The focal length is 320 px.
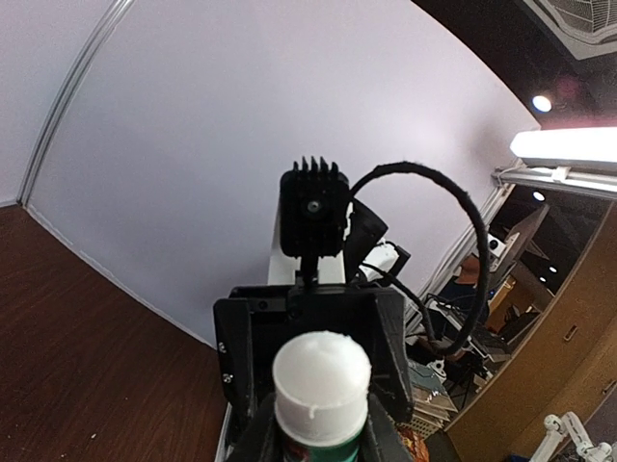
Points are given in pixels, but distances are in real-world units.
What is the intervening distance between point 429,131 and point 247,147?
0.41m

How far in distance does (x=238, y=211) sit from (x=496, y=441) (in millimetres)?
2619

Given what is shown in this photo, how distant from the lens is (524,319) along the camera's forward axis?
2.64 meters

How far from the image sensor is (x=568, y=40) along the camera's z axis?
3.900 ft

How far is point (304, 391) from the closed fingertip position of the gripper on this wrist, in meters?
0.04

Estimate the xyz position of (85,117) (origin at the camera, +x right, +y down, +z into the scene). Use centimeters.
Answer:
(-56.3, -29.9, 61.2)

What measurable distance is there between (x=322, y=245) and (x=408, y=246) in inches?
22.85

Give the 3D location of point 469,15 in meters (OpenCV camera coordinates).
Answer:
(1.164, -1.715, 1.875)

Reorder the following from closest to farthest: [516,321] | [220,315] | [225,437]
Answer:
[220,315] → [225,437] → [516,321]

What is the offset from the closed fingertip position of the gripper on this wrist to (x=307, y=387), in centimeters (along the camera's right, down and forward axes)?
(-0.3, -2.4, -3.4)

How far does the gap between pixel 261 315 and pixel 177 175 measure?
57.4 cm

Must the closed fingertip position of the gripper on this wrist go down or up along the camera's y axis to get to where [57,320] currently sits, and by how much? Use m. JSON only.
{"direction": "down", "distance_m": 0.089}

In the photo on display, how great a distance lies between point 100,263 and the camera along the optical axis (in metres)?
0.70

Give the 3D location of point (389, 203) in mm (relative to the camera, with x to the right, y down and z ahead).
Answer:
(162, -83, 704)

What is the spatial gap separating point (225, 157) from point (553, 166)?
26.28 inches

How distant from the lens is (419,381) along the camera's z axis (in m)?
0.82

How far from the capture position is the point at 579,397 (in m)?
1.59

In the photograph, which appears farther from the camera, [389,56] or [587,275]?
[587,275]

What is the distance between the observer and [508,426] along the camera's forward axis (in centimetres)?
195.6

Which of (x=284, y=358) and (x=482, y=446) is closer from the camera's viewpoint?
(x=284, y=358)

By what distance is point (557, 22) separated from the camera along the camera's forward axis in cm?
114.7

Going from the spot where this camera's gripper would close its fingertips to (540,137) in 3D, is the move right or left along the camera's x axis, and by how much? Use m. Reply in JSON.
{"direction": "right", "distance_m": 0.430}

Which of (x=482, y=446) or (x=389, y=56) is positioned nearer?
(x=389, y=56)

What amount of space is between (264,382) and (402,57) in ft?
2.31

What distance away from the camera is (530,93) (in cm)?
207.0

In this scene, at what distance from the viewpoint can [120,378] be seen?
0.45m

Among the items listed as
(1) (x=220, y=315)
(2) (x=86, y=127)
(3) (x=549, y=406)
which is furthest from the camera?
(3) (x=549, y=406)
